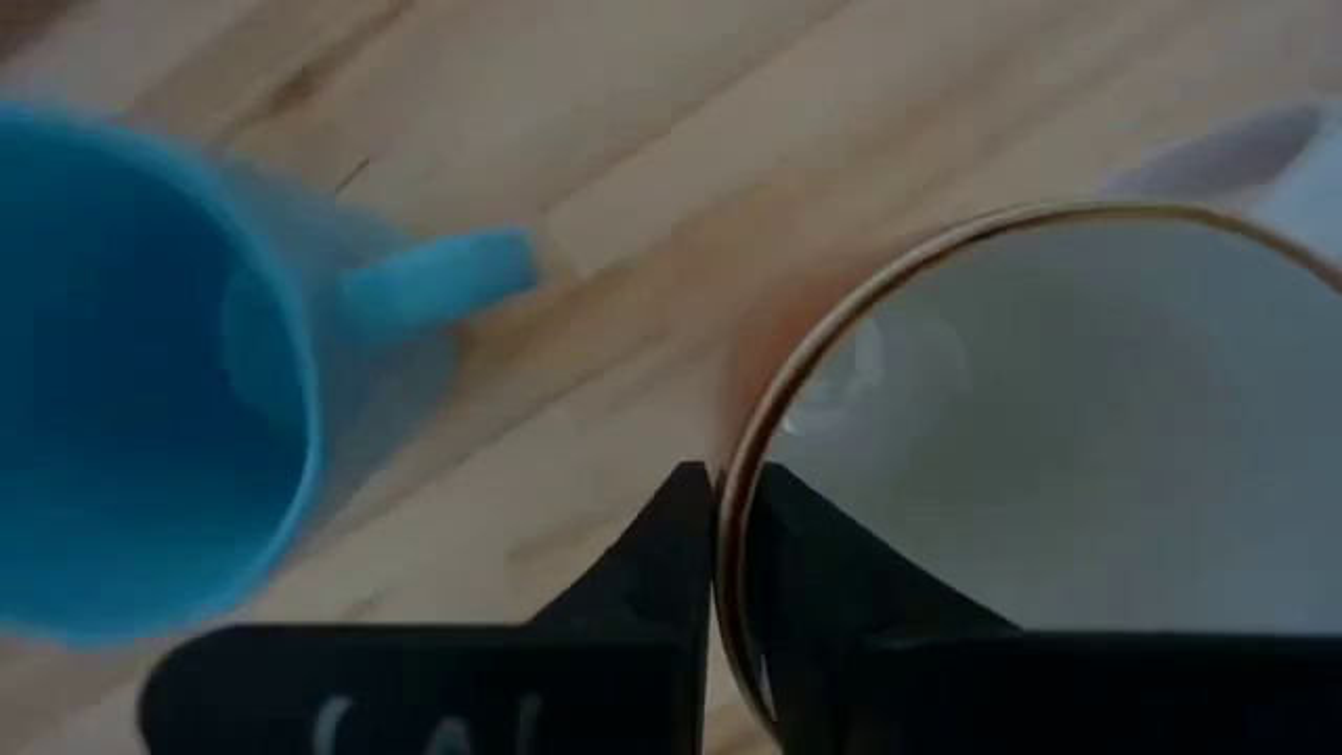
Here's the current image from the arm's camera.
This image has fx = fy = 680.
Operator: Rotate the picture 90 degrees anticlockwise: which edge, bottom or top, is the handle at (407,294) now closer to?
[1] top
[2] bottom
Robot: 2
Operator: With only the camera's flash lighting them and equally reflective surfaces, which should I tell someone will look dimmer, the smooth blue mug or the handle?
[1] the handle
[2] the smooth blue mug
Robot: 2
